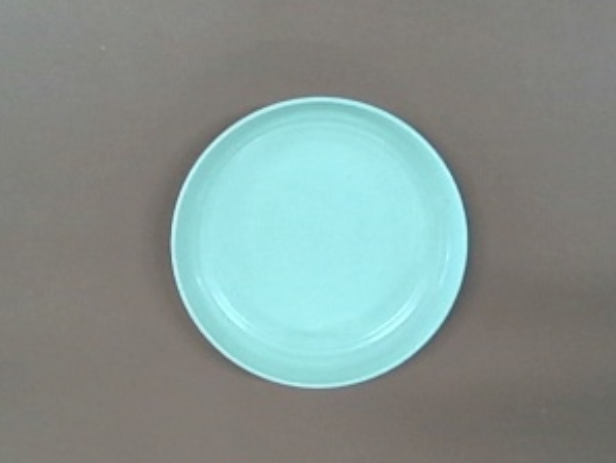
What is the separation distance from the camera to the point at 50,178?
0.554m

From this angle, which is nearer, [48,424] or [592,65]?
[592,65]

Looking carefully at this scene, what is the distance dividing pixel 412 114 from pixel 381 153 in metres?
0.034

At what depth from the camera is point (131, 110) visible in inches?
21.47

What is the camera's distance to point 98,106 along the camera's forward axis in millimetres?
545

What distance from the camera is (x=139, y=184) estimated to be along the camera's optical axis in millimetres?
555

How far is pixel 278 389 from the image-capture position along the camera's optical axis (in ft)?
1.906

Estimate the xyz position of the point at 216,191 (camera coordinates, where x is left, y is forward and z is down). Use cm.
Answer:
(6.3, 54.5, -2.7)

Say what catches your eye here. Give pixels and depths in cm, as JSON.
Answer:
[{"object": "green plate", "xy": [317, 244], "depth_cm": 55.8}]

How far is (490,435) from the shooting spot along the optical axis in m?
0.586

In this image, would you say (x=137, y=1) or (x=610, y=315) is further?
(x=610, y=315)

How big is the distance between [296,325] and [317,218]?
79 millimetres

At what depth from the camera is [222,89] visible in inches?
21.39

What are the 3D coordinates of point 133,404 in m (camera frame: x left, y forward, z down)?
(0.130, 0.583, 0.128)

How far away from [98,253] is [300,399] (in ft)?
0.592

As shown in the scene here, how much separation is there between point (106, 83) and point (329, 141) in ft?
0.508

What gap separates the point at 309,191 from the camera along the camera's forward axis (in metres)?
0.551
